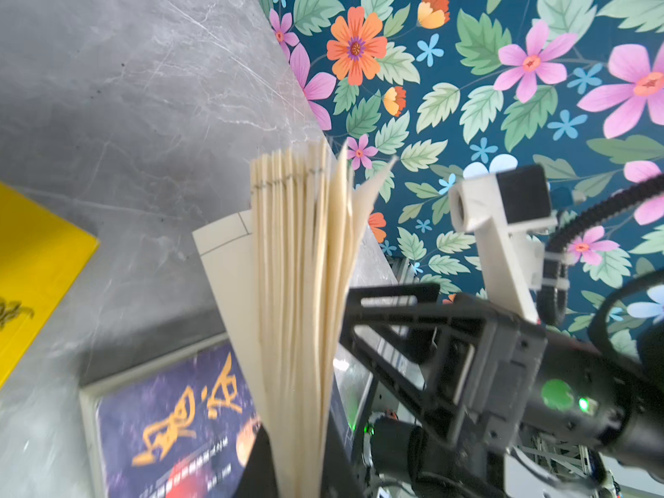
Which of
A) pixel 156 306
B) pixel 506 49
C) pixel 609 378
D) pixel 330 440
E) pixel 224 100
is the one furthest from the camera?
pixel 506 49

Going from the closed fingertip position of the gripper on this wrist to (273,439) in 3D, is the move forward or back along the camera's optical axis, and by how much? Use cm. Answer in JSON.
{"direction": "back", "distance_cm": 2.6}

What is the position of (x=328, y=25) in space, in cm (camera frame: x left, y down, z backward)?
(0.9, -30.1, -40.6)

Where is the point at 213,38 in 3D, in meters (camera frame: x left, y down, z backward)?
(0.128, -0.211, -0.288)

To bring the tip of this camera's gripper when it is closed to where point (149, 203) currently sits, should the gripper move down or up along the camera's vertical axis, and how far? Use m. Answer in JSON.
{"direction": "up", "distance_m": 0.086}

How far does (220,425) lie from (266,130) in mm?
290

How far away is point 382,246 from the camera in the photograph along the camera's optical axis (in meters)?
0.607

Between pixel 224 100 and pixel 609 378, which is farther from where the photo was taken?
pixel 224 100

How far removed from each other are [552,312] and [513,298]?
0.132ft

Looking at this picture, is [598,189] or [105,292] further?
[598,189]

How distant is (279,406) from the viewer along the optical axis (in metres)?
0.069

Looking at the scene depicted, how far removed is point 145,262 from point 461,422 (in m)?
0.225

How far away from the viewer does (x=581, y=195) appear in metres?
0.425

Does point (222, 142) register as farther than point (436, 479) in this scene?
No

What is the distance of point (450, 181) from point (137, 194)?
446 mm

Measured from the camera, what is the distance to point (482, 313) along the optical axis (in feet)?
0.463

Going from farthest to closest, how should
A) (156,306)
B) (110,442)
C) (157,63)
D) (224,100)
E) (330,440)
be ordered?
(224,100) > (157,63) > (156,306) > (110,442) > (330,440)

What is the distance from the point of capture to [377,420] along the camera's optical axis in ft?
1.266

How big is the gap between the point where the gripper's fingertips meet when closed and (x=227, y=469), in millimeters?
179

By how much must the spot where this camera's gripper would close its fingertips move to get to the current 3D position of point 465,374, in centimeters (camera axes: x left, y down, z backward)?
(-7.5, 0.5, -4.9)

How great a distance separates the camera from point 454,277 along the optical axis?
0.587 metres

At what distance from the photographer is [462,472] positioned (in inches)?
11.38

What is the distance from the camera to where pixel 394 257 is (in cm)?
61.4

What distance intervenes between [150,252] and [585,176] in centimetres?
52.5

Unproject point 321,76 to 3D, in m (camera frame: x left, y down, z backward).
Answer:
(0.020, -0.258, -0.449)

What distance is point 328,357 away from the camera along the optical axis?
0.236 ft

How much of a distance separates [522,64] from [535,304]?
0.310 meters
